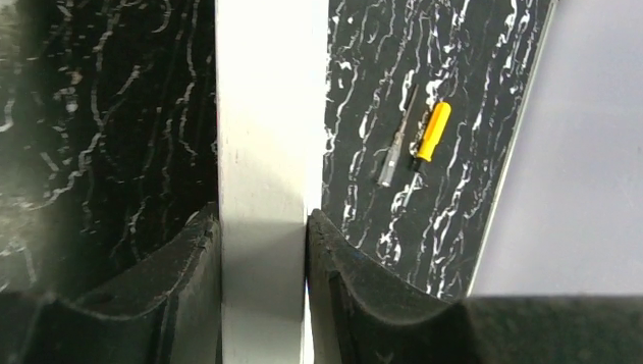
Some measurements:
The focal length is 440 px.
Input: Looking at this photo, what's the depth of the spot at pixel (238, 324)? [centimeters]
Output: The spot at pixel (238, 324) sits about 13.7 cm away.
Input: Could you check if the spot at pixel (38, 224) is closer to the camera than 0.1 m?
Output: No.
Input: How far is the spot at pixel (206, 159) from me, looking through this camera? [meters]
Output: Depth: 0.398 m.
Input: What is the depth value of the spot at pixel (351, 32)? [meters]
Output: About 0.479 m.
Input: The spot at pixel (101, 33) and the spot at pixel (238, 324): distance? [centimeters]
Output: 27.6 cm or so.
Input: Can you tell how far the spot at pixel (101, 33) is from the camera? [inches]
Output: Depth: 12.3 in.
